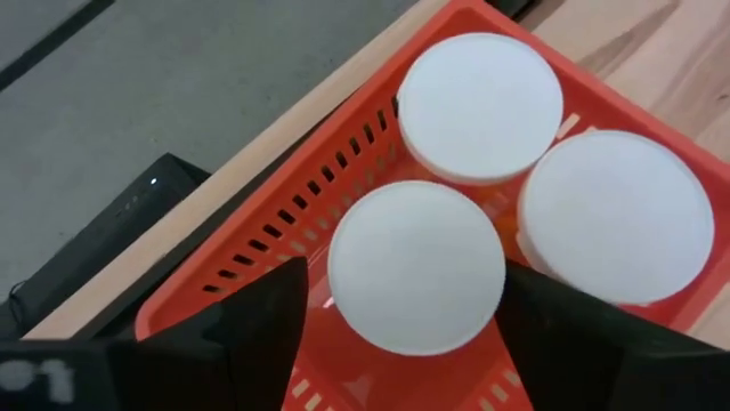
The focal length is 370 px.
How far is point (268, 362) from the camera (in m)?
0.077
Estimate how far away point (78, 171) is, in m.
1.144
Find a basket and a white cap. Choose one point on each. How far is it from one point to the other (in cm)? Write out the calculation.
Basket: at (354, 377), depth ≈ 14.5 cm
White cap: at (416, 260), depth ≈ 9.1 cm
Difference in the image plane ≈ 5.6 cm
Depth difference = 14.5 - 9.1 = 5.4 cm
Total distance = sqrt(difference in the image plane^2 + depth difference^2) = sqrt(5.6^2 + 5.4^2) = 7.8 cm
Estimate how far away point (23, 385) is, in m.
0.036
